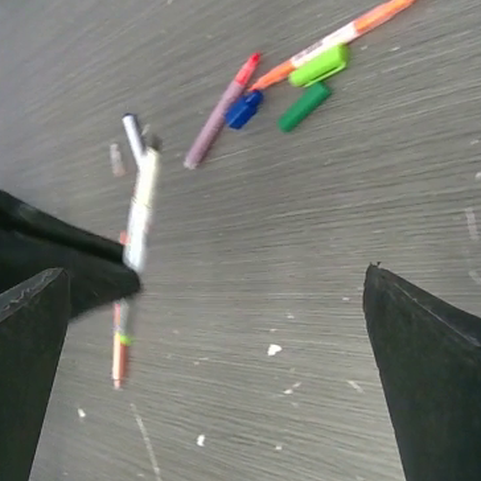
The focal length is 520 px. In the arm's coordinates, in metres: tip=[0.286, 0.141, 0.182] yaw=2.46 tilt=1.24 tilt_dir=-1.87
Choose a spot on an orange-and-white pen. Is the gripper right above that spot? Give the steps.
Orange-and-white pen: pixel (377, 16)
Where the gripper would land: (458, 293)
Error right in the picture ≈ -0.027 m
Error up in the picture ≈ 0.161 m
Picture right, in the arm's axes = (cos(yaw), sin(yaw)) = (cos(2.46), sin(2.46)) = (-0.777, 0.630)
Picture up, in the arm's axes = (-sin(yaw), cos(yaw)) = (-0.630, -0.777)
Move = error right × picture right + error up × picture up = -0.027 × (-0.777, 0.630) + 0.161 × (-0.630, -0.777) = (-0.080, -0.142) m
Target = tip + move = (0.286, 0.141) + (-0.080, -0.142) = (0.206, -0.001) m
Length of the move = √((-0.080)² + (-0.142)²) = 0.163 m
Lined up (within 0.02 m)? 0.163 ≥ 0.02, so no
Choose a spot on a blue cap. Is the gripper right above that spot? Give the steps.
Blue cap: pixel (245, 109)
Where the gripper would land: (458, 293)
Error right in the picture ≈ -0.133 m
Error up in the picture ≈ 0.134 m
Picture right, in the arm's axes = (cos(yaw), sin(yaw)) = (cos(2.46), sin(2.46)) = (-0.777, 0.630)
Picture up, in the arm's axes = (-sin(yaw), cos(yaw)) = (-0.630, -0.777)
Move = error right × picture right + error up × picture up = -0.133 × (-0.777, 0.630) + 0.134 × (-0.630, -0.777) = (0.019, -0.188) m
Target = tip + move = (0.286, 0.141) + (0.019, -0.188) = (0.305, -0.047) m
Length of the move = √(0.019² + (-0.188)²) = 0.189 m
Lined up (within 0.02 m)? 0.189 ≥ 0.02, so no
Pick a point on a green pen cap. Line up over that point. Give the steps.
Green pen cap: pixel (319, 93)
Where the gripper would land: (458, 293)
Error right in the picture ≈ -0.070 m
Error up in the picture ≈ 0.126 m
Picture right, in the arm's axes = (cos(yaw), sin(yaw)) = (cos(2.46), sin(2.46)) = (-0.777, 0.630)
Picture up, in the arm's axes = (-sin(yaw), cos(yaw)) = (-0.630, -0.777)
Move = error right × picture right + error up × picture up = -0.070 × (-0.777, 0.630) + 0.126 × (-0.630, -0.777) = (-0.025, -0.142) m
Target = tip + move = (0.286, 0.141) + (-0.025, -0.142) = (0.261, -0.001) m
Length of the move = √((-0.025)² + (-0.142)²) = 0.144 m
Lined up before the move (within 0.02 m)? 0.144 ≥ 0.02, so no
